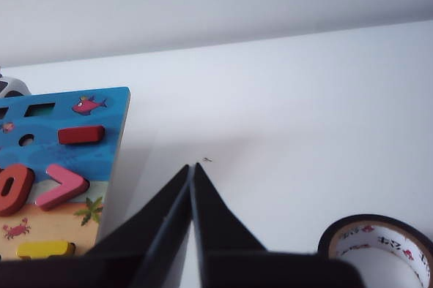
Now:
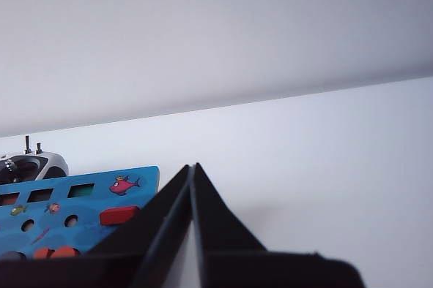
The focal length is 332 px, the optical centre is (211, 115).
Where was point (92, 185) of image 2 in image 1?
[53, 104]
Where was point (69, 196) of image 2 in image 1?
[26, 115]
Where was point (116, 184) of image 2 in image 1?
[79, 104]
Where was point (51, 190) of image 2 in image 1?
[6, 109]
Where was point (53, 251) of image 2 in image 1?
[3, 169]
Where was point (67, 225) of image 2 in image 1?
[21, 144]
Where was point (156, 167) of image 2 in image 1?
[126, 88]
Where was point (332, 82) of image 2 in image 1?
[327, 24]
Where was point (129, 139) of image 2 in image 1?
[104, 75]
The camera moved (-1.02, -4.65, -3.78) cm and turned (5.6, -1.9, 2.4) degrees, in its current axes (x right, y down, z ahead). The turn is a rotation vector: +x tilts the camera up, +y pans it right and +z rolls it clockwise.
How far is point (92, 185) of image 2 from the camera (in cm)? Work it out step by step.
In image 1: (53, 104)
Lens distortion: small
With the camera's turn undone = (53, 104) rotated by (-5.6, 1.9, -2.4) degrees = (66, 143)
Shift in y = 143 - 185 = -42 px
Pixels from centre = 143 - 115 = 28 px
Depth = (focal length * move down - pixels from centre * move ahead) / shift = (332 * (-4.65) - 28 * (-3.78)) / (-42) = (-1543.8 - (-105.84)) / (-42) = -1437.96 / (-42) = 34.2 cm
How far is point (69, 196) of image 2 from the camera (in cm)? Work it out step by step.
In image 1: (26, 115)
Lens distortion: small
With the camera's turn undone = (26, 115) rotated by (-5.6, 1.9, -2.4) degrees = (40, 155)
Shift in y = 155 - 196 = -41 px
Pixels from centre = 155 - 115 = 40 px
Depth = (focal length * move down - pixels from centre * move ahead) / shift = (332 * (-4.65) - 40 * (-3.78)) / (-41) = (-1543.8 - (-151.2)) / (-41) = -1392.6 / (-41) = 34.0 cm
